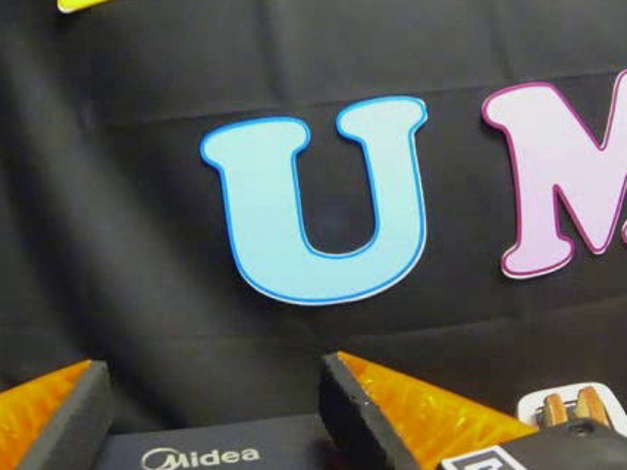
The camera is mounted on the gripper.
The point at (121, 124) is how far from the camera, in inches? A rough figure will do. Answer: 26 in, roughly.
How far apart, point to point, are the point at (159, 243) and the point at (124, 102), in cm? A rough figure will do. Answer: Roughly 26 cm in a straight line.
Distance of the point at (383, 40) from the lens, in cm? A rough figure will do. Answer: Approximately 62 cm.
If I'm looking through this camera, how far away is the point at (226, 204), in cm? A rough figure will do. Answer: Its depth is about 65 cm.
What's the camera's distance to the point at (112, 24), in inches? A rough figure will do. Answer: About 26 in.
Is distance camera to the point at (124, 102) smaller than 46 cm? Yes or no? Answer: no
